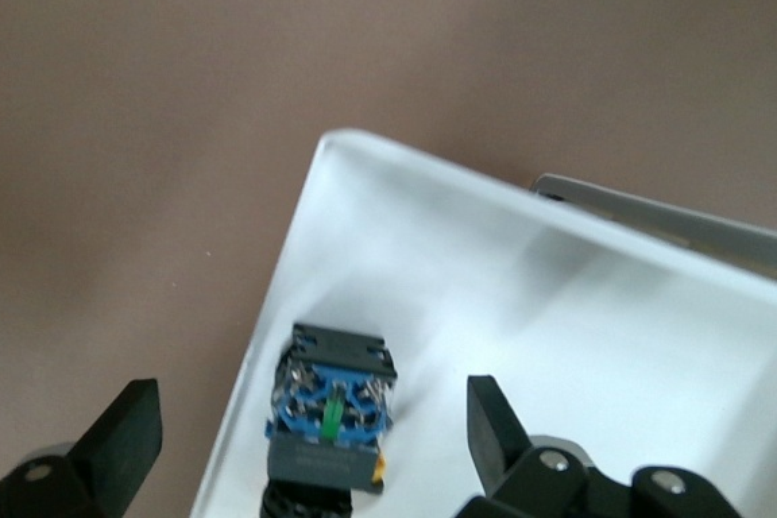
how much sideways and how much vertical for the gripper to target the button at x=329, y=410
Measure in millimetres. 5 mm right / 4 mm down
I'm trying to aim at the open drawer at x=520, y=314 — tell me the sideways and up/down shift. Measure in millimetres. 72 mm right / 15 mm up
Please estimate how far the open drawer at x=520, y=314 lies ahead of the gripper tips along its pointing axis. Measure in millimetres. 22 mm
